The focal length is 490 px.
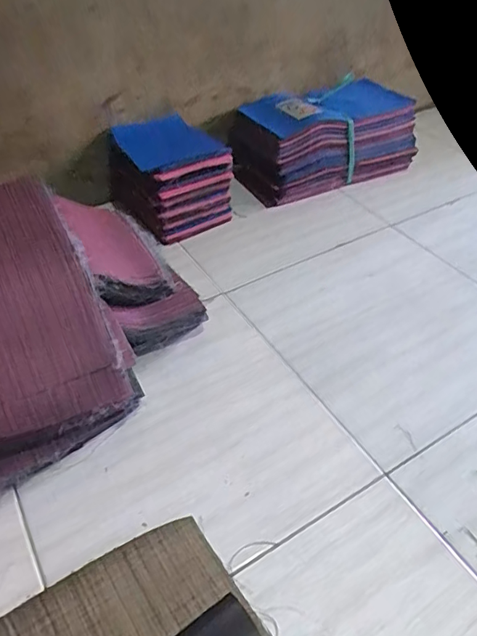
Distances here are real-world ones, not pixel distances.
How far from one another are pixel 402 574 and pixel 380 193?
825mm

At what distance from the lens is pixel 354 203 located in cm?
107.5

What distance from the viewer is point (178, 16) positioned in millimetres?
924

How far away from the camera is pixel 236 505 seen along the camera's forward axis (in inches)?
22.77

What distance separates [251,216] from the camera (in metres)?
1.04

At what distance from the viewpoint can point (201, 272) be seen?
888 mm

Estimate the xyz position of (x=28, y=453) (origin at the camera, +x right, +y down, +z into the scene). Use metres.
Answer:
(-0.250, 0.161, 0.578)

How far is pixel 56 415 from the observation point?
1.868 feet

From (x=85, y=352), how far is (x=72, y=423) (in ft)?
0.29

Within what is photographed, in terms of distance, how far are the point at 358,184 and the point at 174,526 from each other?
2.833 feet

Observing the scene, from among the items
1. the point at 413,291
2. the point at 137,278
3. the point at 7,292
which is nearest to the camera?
the point at 7,292

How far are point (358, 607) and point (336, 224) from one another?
712mm

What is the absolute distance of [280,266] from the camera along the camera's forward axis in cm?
91.8

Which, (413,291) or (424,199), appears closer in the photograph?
(413,291)

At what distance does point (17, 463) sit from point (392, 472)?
1.500 ft

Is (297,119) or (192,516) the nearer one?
(192,516)

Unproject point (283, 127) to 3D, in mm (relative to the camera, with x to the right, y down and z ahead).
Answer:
(93, -392, 1003)

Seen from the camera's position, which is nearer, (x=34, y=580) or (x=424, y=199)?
(x=34, y=580)

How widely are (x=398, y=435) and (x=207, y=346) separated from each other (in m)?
0.30

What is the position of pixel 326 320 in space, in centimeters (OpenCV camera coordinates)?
(14.6, 0.4, 81.0)

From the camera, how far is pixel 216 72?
1.03 m

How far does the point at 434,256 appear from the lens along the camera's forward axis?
937 millimetres

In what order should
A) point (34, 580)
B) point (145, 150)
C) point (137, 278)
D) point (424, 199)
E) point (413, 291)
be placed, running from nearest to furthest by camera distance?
point (34, 580) → point (137, 278) → point (413, 291) → point (145, 150) → point (424, 199)
